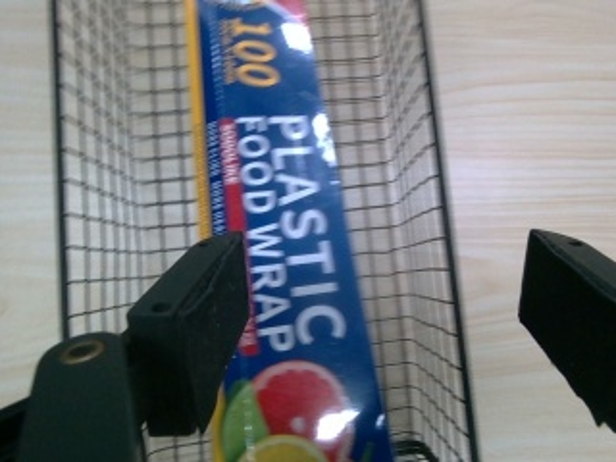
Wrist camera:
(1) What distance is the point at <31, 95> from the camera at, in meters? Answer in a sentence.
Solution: The distance between the lens and the point at <31, 95> is 0.244 m.
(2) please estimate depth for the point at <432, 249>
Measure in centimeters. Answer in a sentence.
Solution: Along the camera's viewing axis, the point at <432, 249> is 24.0 cm out.
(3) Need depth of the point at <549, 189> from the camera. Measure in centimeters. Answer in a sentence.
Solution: From the lens, the point at <549, 189> is about 24.8 cm away.
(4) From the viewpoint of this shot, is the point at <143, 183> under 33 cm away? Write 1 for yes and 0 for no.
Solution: 1
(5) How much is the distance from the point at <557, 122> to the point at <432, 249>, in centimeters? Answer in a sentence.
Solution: The direct distance between the point at <557, 122> and the point at <432, 249> works out to 11.8 cm.
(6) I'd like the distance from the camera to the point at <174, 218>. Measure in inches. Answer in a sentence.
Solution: The estimated depth of the point at <174, 218> from the camera is 9.4 in.
